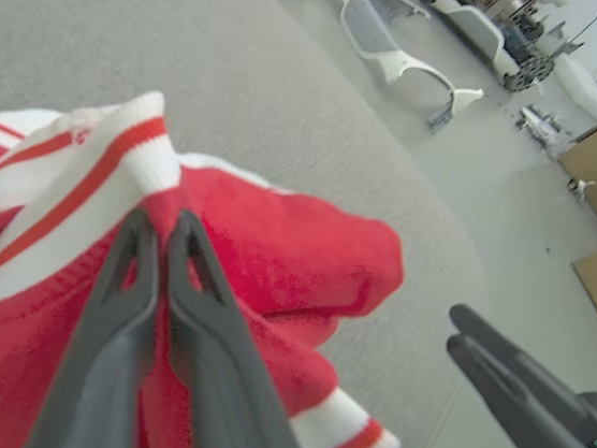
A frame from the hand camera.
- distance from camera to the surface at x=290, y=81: 48.8 centimeters.
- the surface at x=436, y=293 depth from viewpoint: 47.2 centimeters.
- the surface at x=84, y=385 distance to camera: 6.2 centimeters.
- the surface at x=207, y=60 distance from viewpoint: 40.8 centimeters.
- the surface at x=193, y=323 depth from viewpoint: 7.7 centimeters.
